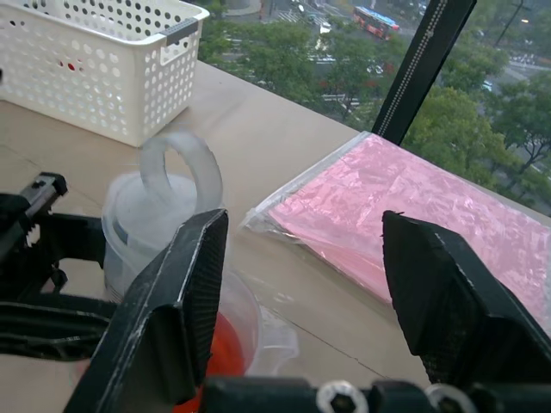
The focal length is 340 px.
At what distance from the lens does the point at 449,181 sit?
0.417 m

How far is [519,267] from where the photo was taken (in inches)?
12.94

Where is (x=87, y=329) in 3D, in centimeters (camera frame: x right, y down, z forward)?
(-5.8, 4.0, 10.9)

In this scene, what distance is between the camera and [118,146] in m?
0.387

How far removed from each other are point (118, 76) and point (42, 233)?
9.23 inches

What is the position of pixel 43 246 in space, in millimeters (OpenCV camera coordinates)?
(-100, 18, 150)

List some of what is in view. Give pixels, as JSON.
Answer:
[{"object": "plunger ring", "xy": [180, 168]}]

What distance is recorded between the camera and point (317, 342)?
271mm

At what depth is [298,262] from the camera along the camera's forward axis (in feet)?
1.063

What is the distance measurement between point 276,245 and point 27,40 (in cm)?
31.8

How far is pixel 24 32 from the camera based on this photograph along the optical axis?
0.328 meters

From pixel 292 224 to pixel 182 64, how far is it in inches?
9.27

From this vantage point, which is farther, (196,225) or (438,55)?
(438,55)

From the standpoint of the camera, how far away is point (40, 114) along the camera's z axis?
400mm

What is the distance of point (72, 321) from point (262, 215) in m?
0.239

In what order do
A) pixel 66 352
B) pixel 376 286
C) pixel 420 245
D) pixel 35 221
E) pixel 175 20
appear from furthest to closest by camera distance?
pixel 175 20, pixel 376 286, pixel 35 221, pixel 66 352, pixel 420 245

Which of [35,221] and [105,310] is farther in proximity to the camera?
[35,221]

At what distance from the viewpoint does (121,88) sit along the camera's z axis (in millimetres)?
339
